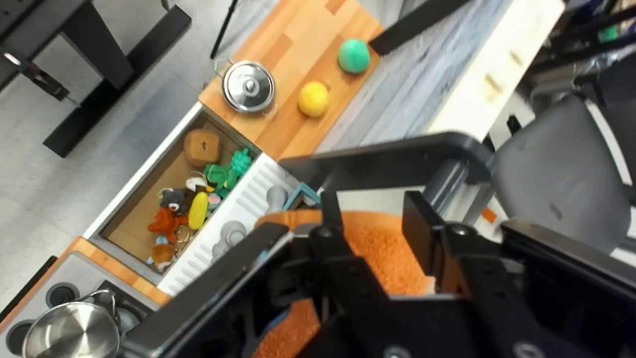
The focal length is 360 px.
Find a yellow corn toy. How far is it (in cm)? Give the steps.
Position in the image: (198, 210)
Edge pixels: (194, 229), (201, 191)
Apparent size = √((201 − 194)² + (229 − 191)²) = 39 px
Real size ≈ 8.3 cm
Distance = focal length × real size / apparent size = 360 × 8.3 / 39 = 76.6 cm
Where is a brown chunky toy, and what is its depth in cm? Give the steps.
Position in the image: (201, 148)
Edge pixels: (202, 128), (202, 168)
Apparent size = 168 − 128 = 40 px
Real size ≈ 8.1 cm
Distance = focal length × real size / apparent size = 360 × 8.1 / 40 = 72.9 cm
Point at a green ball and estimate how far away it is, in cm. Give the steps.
Position in the image: (354, 56)
Edge pixels: (354, 39), (354, 74)
Apparent size = 74 − 39 = 35 px
Real size ≈ 7.1 cm
Distance = focal length × real size / apparent size = 360 × 7.1 / 35 = 73.0 cm
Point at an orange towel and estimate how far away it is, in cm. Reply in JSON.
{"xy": [383, 248], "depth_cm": 25.1}
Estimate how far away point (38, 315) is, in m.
0.593
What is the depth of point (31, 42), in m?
0.505
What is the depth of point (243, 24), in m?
1.271
